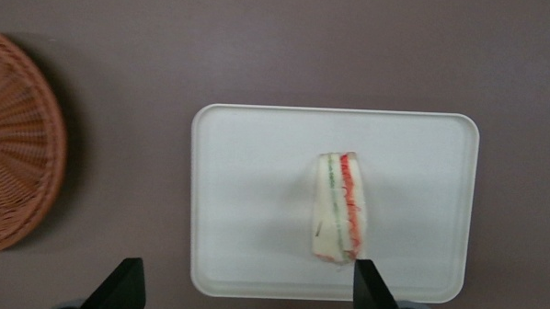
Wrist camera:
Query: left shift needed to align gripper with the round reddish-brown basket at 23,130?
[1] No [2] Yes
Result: [2] Yes
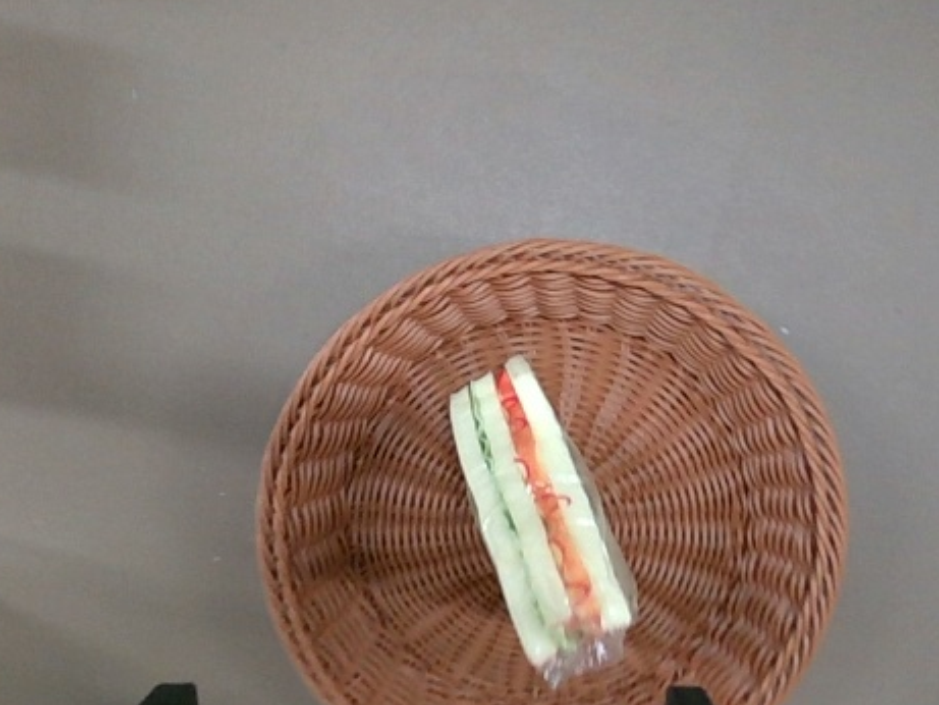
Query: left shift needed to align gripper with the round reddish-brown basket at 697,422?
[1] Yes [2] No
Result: [2] No
